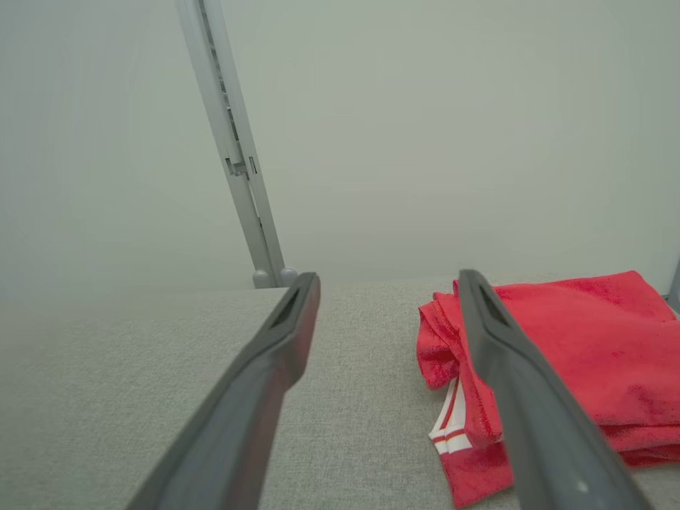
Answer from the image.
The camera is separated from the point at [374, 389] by 29.7 centimeters.
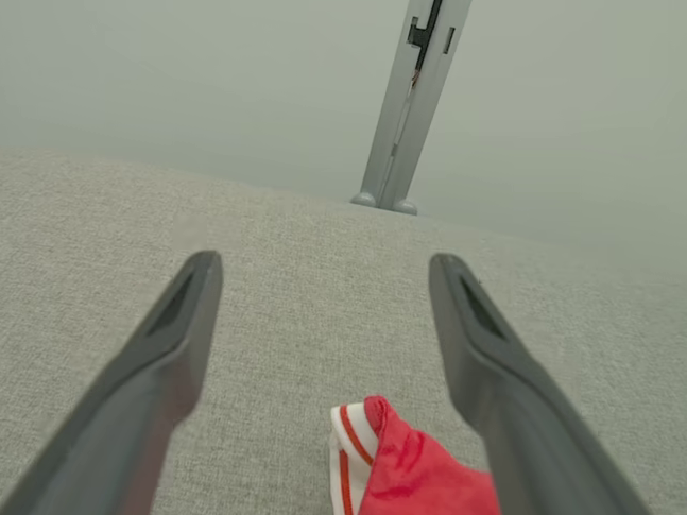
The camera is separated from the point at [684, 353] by 37.1 centimeters.
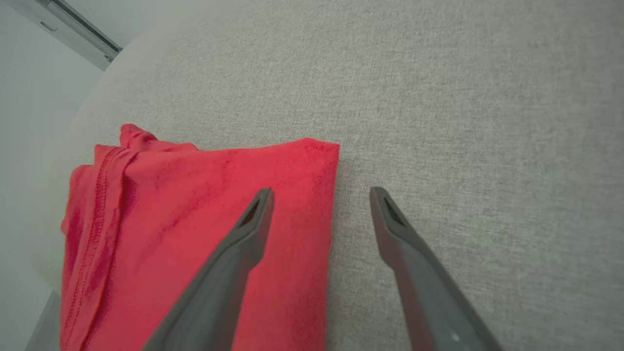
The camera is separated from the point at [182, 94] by 27.2 centimeters.
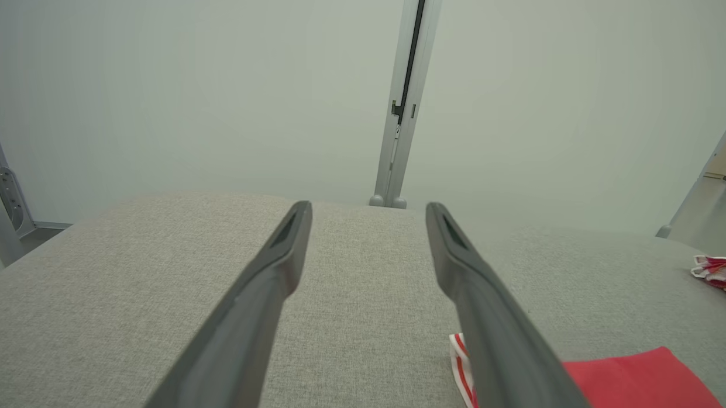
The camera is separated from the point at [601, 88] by 72.1 centimeters.
